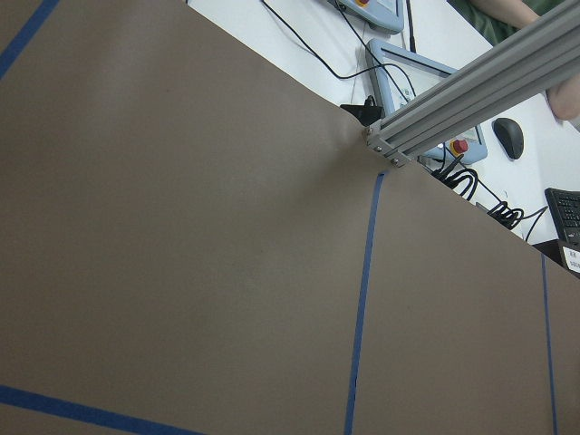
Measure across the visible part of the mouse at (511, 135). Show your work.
Real size ≈ 5.9 cm
Opposite edges: (500, 142), (521, 130)
Apparent size = √((521 − 500)² + (142 − 130)²) = 24 px
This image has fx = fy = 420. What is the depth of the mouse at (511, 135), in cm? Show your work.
Distance = focal length × real size ÷ apparent size = 420 × 5.9 ÷ 24 = 103.2 cm
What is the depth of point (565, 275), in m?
0.776
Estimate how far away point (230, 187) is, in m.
0.417
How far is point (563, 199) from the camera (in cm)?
109.1
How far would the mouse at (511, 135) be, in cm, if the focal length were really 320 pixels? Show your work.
Distance = focal length × real size ÷ apparent size = 320 × 5.9 ÷ 24 = 78.7 cm
